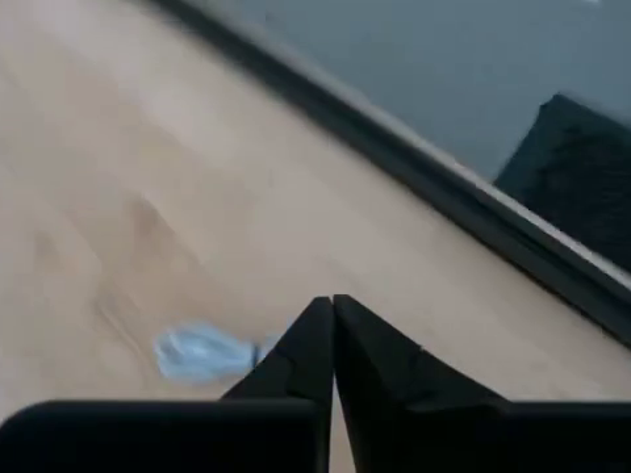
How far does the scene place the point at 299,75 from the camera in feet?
0.91

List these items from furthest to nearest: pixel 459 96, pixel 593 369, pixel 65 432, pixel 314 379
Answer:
pixel 459 96 > pixel 593 369 > pixel 314 379 > pixel 65 432

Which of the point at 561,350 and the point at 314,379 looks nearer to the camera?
the point at 314,379

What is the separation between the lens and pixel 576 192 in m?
0.25

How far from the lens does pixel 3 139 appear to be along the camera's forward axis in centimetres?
31.9

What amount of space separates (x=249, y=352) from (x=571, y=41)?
10.81 inches

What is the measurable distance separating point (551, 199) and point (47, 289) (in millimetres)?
326

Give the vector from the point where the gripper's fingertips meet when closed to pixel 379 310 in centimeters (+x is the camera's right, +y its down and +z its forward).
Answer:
(3.2, 2.3, 13.7)

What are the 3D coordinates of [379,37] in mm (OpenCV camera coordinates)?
(43, -135, 293)

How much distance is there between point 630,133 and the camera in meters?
0.25

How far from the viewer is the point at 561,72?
268 mm

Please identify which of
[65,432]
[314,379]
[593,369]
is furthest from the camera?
[593,369]

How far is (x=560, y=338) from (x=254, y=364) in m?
0.17

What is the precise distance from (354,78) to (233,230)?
12.8 centimetres

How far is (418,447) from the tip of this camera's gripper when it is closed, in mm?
57

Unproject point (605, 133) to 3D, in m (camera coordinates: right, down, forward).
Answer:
(0.167, -0.060, 0.255)

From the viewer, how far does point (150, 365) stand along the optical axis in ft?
0.85

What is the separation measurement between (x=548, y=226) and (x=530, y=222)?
11 mm

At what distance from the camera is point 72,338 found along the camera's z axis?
0.27 metres

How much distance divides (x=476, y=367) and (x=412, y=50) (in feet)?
0.66

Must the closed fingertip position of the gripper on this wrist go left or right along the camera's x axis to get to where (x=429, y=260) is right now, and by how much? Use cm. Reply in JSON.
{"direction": "right", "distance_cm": 6.1}

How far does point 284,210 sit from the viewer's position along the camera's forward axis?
0.27 meters

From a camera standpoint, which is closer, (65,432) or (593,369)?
(65,432)

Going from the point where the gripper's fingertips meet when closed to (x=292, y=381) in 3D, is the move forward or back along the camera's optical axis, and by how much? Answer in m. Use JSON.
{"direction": "back", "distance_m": 0.047}

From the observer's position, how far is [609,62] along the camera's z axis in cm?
26.4

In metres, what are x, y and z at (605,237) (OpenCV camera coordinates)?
(0.157, 0.000, 0.240)

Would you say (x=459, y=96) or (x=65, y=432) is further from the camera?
(x=459, y=96)
